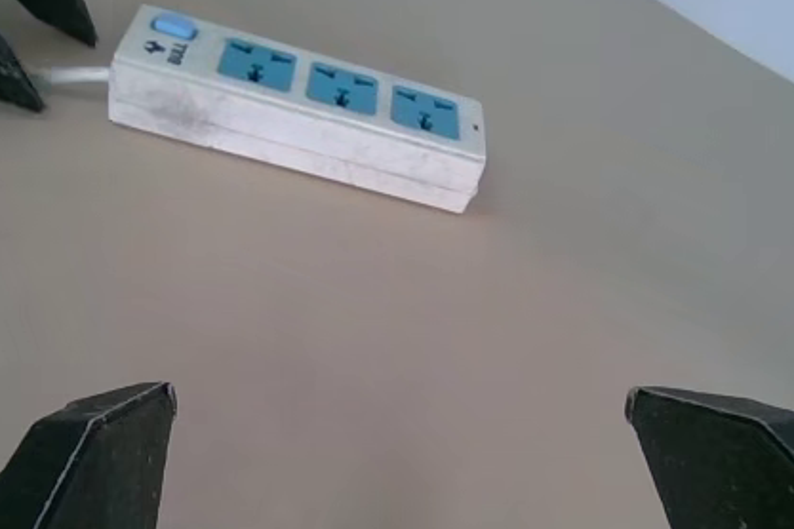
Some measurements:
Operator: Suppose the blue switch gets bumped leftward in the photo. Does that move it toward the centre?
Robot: no
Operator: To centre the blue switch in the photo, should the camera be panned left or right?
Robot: left
